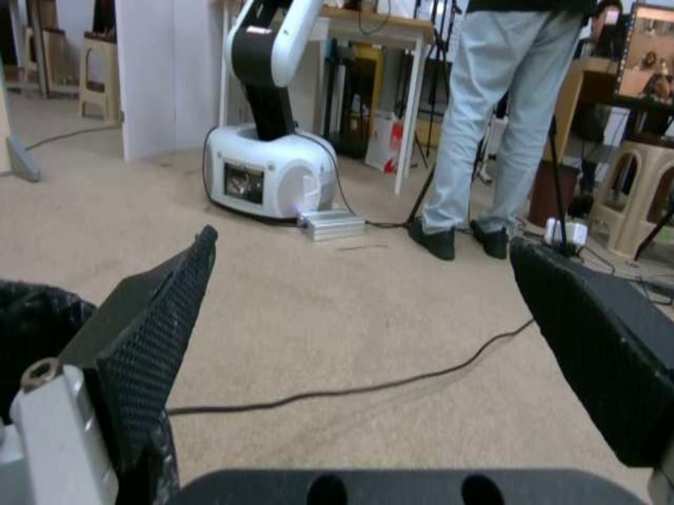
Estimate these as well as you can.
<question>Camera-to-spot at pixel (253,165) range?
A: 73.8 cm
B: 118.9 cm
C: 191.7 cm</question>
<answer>B</answer>
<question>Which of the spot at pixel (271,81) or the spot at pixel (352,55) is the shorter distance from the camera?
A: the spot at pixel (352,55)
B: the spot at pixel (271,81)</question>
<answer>B</answer>
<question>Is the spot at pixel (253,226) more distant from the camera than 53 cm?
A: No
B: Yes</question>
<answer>B</answer>
